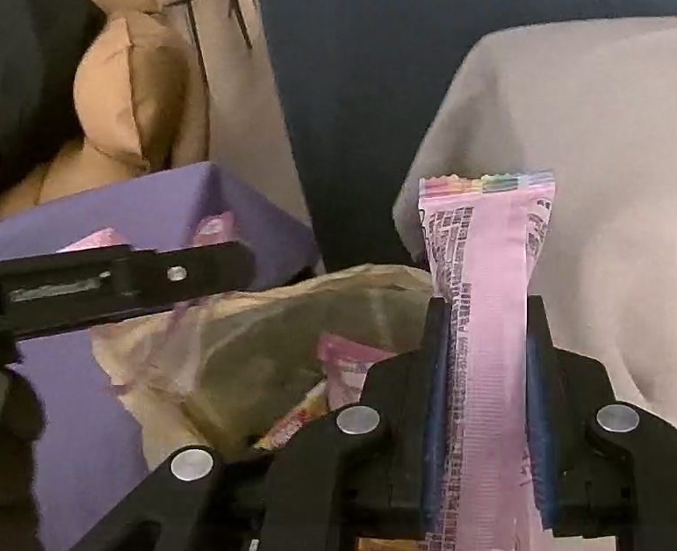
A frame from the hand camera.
(1) How much is the distance from point x=35, y=250 to point x=396, y=441 (cm)?
Solution: 51.4 centimetres
(2) Of point x=210, y=260 and point x=500, y=109, is the latter farther from the camera? Write 1 for yes and 0 for no.
Solution: 1
(3) For point x=396, y=441 and point x=391, y=74, whose distance to the camera is larger?
Solution: That's point x=391, y=74.
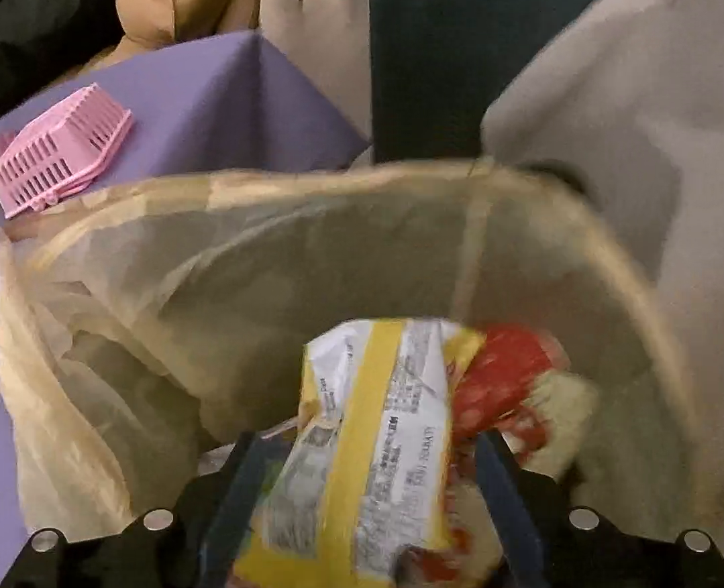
(4) How much is the distance from point x=239, y=142 to point x=220, y=219 (cm)?
Solution: 10.7 centimetres
(5) Of point x=239, y=142 and point x=679, y=118, is the latter farther from the camera? Write 1 for yes and 0 for no.
Solution: 0
(6) For point x=332, y=170 and point x=259, y=277, whose distance to the camera is larger?
Solution: That's point x=332, y=170.
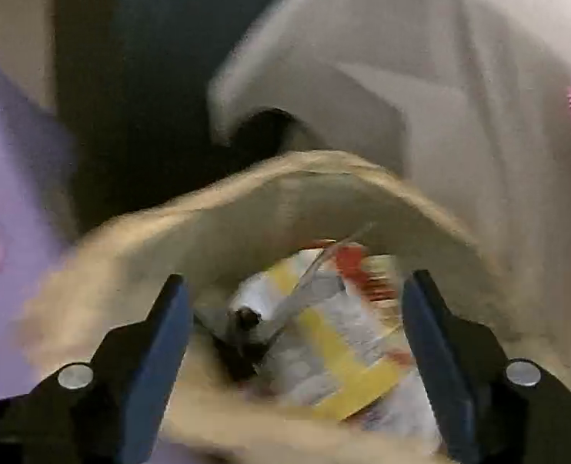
(7) How much is the distance from point x=185, y=182 to point x=532, y=149 (cm)?
Solution: 31.8 centimetres
(8) Of point x=353, y=345 and point x=442, y=214, is the latter farther from the camera? Write 1 for yes and 0 for no.
Solution: 1
(9) For point x=445, y=38 and point x=152, y=165, whose distance to the camera is larger?
Solution: That's point x=152, y=165.
